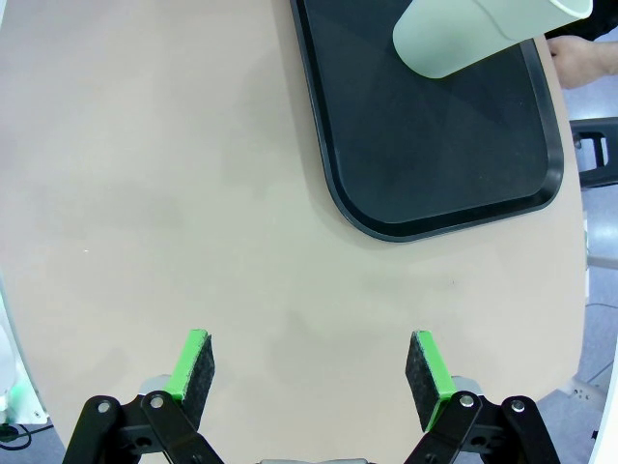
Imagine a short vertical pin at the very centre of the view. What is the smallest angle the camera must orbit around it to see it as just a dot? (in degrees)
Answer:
11
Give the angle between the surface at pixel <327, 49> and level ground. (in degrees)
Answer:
1
